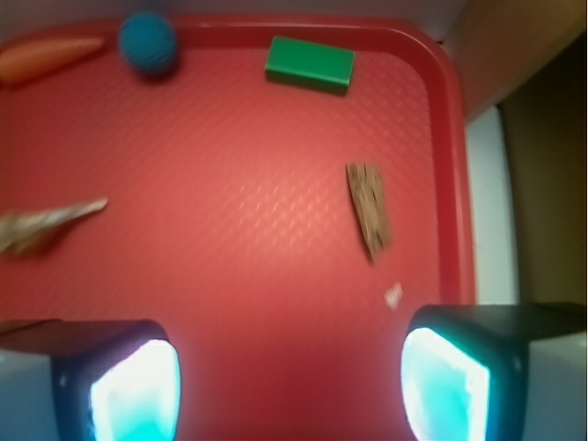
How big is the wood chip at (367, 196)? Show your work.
Actual size ~ 6.0 cm
Edges: (362, 164), (377, 254)
Size in the image = sqrt((377 - 362)**2 + (254 - 164)**2) = 91 px
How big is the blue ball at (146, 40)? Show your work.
Actual size ~ 4.3 cm
Edges: (126, 20), (172, 66)
Size in the image = sqrt((172 - 126)**2 + (66 - 20)**2) = 65 px
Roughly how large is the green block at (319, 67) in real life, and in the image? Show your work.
Actual size ~ 5.9 cm
Edges: (268, 56), (351, 74)
Size in the image = sqrt((351 - 268)**2 + (74 - 56)**2) = 85 px
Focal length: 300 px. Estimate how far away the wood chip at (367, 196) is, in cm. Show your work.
Distance = focal length * actual size / size in the image = 300 * 6.0 / 91 = 19.8 cm
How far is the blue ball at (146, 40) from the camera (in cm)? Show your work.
Distance = focal length * actual size / size in the image = 300 * 4.3 / 65 = 19.8 cm
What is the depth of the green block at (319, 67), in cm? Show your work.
Distance = focal length * actual size / size in the image = 300 * 5.9 / 85 = 20.8 cm
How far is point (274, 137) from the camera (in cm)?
21.5
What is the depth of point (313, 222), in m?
0.205
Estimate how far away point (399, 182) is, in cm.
20.7
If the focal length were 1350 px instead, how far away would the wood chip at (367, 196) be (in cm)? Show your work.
Distance = focal length * actual size / size in the image = 1350 * 6.0 / 91 = 89.0 cm
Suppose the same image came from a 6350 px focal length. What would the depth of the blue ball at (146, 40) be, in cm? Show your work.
Distance = focal length * actual size / size in the image = 6350 * 4.3 / 65 = 420.1 cm
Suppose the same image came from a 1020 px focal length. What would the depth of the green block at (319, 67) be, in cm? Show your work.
Distance = focal length * actual size / size in the image = 1020 * 5.9 / 85 = 70.8 cm
